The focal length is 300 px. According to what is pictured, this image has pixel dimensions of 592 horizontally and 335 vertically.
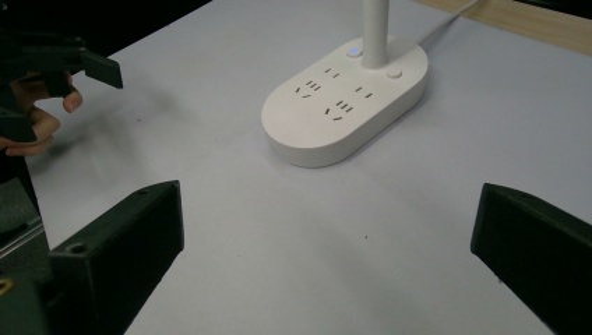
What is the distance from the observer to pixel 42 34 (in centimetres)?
28.6

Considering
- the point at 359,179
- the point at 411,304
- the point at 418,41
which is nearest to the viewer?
the point at 411,304

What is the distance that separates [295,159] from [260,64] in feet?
0.57

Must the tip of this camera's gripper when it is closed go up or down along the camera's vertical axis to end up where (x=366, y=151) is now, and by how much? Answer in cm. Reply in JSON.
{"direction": "up", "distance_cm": 2.1}

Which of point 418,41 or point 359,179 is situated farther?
point 418,41

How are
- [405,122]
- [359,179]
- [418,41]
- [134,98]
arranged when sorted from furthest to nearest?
[134,98] > [418,41] > [405,122] > [359,179]

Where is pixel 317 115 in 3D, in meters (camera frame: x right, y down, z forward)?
(0.020, -0.047, 0.273)

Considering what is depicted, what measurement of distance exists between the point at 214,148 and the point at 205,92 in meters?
0.10

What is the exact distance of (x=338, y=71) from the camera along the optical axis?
301 millimetres

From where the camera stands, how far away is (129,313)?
0.07m

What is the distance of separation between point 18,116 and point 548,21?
52.0 centimetres

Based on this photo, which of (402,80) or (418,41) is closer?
(402,80)

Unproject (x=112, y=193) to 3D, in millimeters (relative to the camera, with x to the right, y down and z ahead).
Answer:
(-187, 27, 309)

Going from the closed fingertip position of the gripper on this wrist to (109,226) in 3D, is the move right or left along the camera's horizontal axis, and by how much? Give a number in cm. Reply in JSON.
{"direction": "left", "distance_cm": 5.0}

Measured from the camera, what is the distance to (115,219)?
0.07 meters

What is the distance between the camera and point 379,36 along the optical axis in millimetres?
267

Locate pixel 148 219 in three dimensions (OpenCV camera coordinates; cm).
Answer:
(-3.7, 1.3, 7.6)

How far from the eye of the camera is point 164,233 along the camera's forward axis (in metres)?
0.08

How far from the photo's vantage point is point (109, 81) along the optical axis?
0.30 metres

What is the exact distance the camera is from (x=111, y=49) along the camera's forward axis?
52.5 cm

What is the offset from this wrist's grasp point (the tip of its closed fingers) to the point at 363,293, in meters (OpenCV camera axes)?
(0.038, 0.081, 0.096)

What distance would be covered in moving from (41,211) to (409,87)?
0.39 metres

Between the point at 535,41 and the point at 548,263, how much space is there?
355 mm

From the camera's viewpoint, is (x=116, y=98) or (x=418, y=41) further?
(x=116, y=98)

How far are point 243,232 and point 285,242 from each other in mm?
38

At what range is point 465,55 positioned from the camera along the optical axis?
326 millimetres

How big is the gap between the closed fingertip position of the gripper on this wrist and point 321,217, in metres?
0.14
